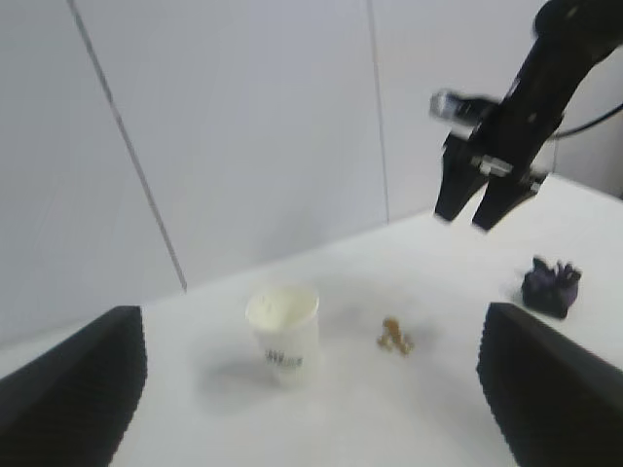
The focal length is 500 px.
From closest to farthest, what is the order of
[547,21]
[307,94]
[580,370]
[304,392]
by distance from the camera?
[580,370] < [547,21] < [304,392] < [307,94]

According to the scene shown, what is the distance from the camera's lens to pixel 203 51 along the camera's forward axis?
2.130ft

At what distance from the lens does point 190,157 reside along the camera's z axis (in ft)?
2.307

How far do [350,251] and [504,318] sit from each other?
28.19 inches

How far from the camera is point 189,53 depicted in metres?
0.644

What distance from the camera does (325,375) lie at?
23.78 inches

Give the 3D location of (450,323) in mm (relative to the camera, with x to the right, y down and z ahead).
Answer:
(168, 132, 642)

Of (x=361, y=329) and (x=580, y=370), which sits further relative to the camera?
(x=361, y=329)

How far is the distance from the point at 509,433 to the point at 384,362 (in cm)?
51.2

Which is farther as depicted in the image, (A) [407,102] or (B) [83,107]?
(A) [407,102]

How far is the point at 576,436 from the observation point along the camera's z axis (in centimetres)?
8.6

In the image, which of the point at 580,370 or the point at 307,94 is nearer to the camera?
the point at 580,370

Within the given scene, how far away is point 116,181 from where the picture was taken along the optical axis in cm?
68.0

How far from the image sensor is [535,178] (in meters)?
0.485

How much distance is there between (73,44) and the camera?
594 mm

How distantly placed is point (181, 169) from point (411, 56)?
1.255 feet

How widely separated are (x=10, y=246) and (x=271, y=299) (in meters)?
0.357

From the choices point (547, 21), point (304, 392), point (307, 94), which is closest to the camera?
point (547, 21)

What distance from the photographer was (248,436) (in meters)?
0.542

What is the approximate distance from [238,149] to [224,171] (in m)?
0.039

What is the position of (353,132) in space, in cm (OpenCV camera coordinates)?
(5.6, -13.6, 78.6)

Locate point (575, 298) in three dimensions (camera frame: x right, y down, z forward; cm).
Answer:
(32.6, 10.0, 64.1)

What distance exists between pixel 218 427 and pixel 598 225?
2.036 feet
